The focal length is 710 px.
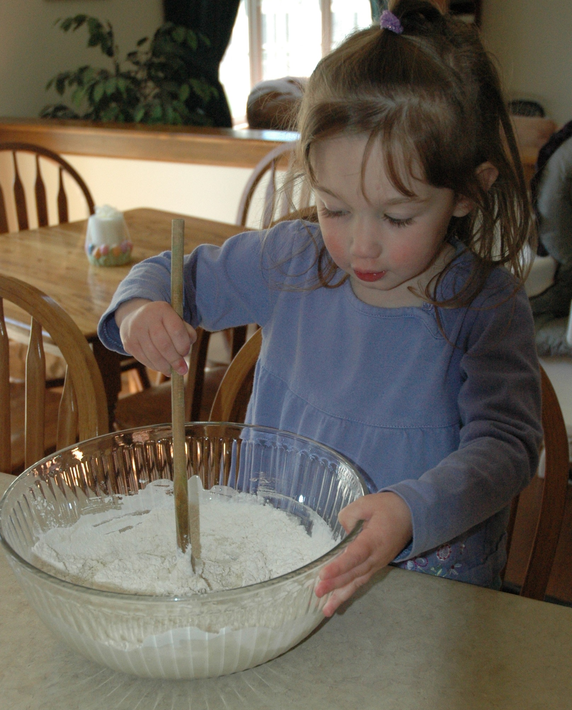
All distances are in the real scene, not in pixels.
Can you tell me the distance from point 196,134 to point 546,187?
4.81ft

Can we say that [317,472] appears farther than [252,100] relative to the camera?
No

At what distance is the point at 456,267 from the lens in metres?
0.87

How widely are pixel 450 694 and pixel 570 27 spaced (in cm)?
682

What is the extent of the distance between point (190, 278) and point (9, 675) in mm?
573

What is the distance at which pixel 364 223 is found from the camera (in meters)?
0.72

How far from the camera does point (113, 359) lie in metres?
1.55

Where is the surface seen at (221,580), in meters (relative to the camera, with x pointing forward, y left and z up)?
(0.59, 0.05, -0.19)

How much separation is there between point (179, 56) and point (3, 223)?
2.11m

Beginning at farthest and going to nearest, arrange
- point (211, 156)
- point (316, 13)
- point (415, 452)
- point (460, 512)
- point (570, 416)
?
point (316, 13), point (211, 156), point (570, 416), point (415, 452), point (460, 512)

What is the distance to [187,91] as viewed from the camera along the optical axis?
369 centimetres

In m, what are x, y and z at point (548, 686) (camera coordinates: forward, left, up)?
(0.51, -0.19, -0.24)

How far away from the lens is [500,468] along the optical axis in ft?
2.30

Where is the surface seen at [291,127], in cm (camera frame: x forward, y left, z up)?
(96, -1, 31)

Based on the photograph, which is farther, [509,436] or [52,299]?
[52,299]

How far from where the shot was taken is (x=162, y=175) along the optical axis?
331cm

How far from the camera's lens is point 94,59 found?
4.01 meters

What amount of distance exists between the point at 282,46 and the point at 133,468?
21.0ft

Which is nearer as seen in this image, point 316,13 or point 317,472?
point 317,472

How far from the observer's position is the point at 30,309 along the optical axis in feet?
3.15

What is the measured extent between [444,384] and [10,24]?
3.40m

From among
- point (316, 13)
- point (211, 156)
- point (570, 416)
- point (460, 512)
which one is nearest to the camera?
point (460, 512)

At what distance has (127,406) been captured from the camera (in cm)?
171
